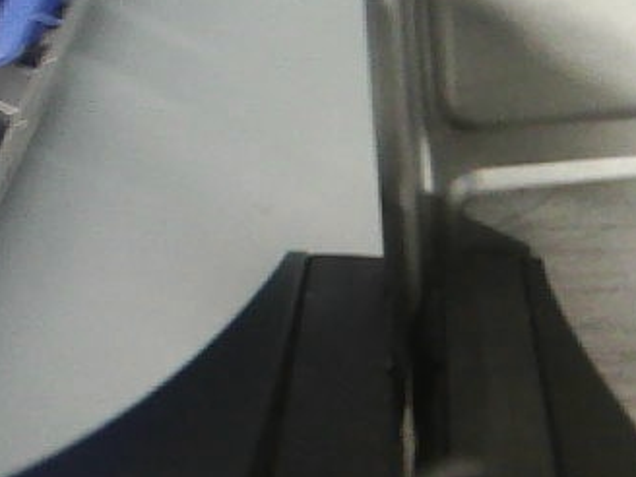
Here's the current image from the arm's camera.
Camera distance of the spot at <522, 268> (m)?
approx. 0.10m
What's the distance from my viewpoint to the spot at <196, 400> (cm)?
approx. 8cm
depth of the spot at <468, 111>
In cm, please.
approx. 11cm
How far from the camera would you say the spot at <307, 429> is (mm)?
approx. 79mm
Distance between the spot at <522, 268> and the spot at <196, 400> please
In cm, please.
approx. 4cm
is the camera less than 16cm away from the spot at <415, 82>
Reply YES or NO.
YES
